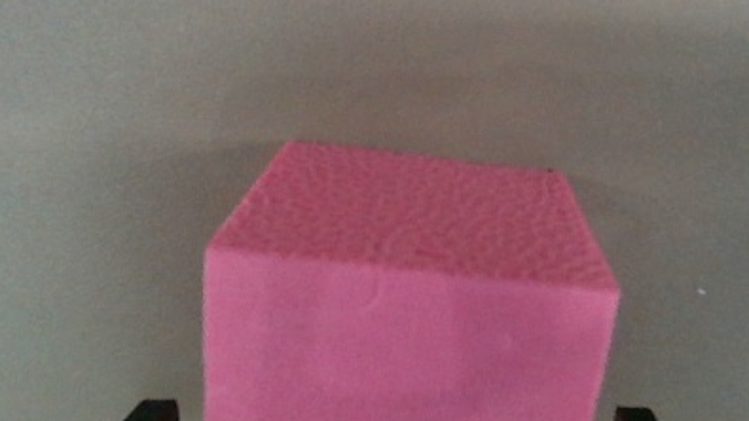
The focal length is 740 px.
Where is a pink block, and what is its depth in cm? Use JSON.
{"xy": [410, 308], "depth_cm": 10.5}
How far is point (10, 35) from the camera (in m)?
0.147
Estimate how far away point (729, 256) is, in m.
0.167
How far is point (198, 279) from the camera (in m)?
0.170
